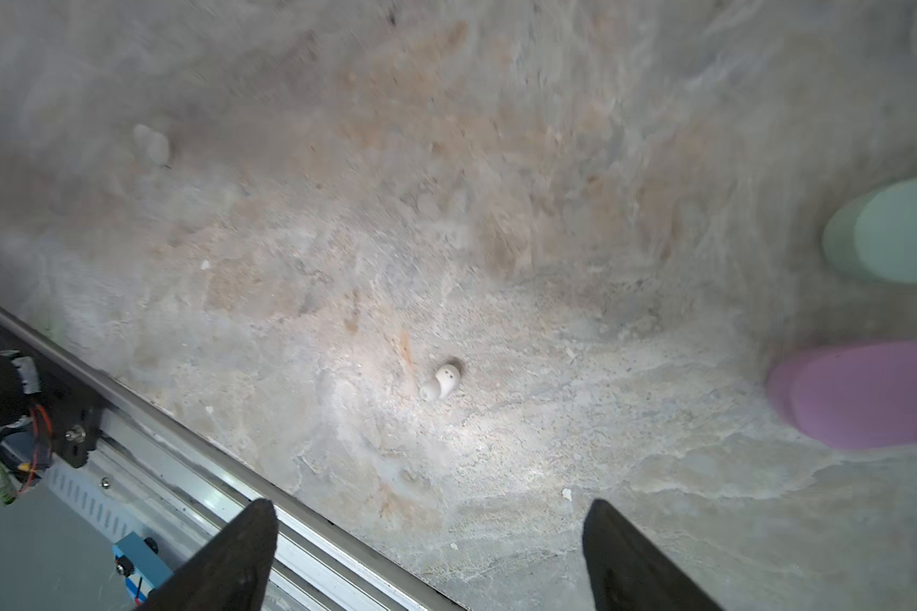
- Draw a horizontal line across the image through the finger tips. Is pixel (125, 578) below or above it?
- below
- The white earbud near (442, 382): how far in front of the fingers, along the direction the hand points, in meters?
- about 0.122 meters
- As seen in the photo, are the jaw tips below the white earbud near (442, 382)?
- yes
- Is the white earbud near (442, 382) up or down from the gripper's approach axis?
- down
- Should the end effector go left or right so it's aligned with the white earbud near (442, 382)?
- right
